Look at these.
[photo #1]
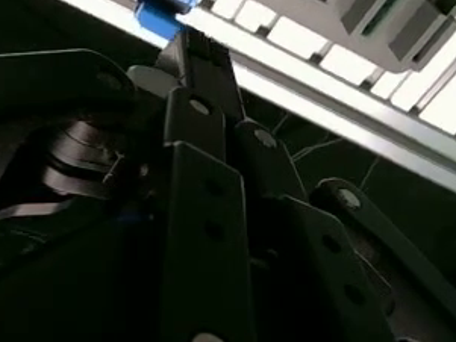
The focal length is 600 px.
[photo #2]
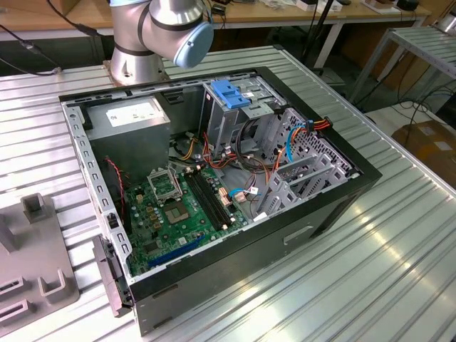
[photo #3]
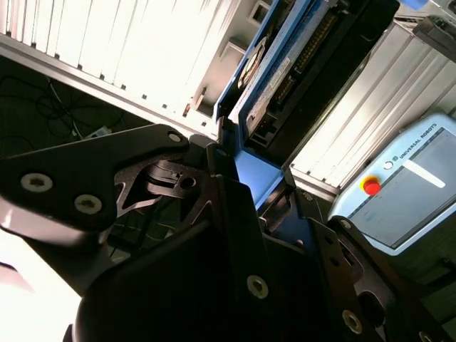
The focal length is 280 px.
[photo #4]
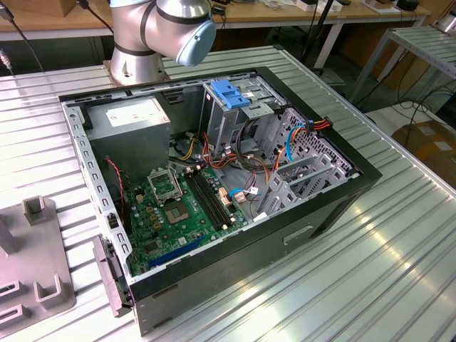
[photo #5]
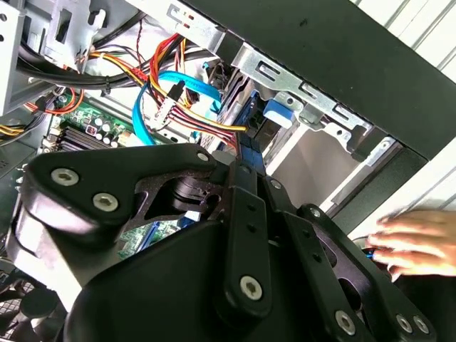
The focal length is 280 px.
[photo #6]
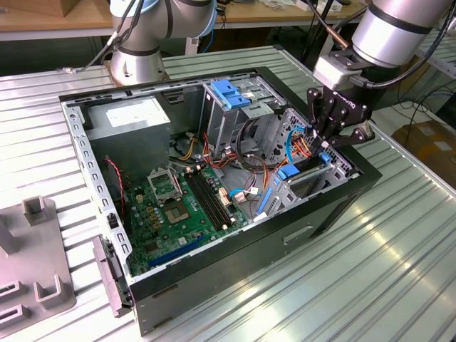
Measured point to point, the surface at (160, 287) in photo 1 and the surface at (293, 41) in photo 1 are 32.1 cm apart.
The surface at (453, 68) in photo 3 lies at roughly 47.6 cm from the camera.
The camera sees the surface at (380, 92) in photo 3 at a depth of 50.0 cm.
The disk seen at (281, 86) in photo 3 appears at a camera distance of 12.4 cm.
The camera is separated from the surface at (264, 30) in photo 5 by 12.3 cm.
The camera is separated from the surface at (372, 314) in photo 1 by 8.8 cm.
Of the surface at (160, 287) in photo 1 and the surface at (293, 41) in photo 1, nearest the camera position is the surface at (160, 287) in photo 1.
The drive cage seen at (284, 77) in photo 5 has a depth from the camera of 13.9 cm.
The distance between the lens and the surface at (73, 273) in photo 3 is 6.2 cm.
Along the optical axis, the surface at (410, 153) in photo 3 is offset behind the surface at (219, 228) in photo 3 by 44.2 cm.
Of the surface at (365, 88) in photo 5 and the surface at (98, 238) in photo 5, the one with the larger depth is the surface at (365, 88) in photo 5.
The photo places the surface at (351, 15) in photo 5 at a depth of 12.0 cm.
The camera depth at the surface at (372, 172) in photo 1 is 156.0 cm.
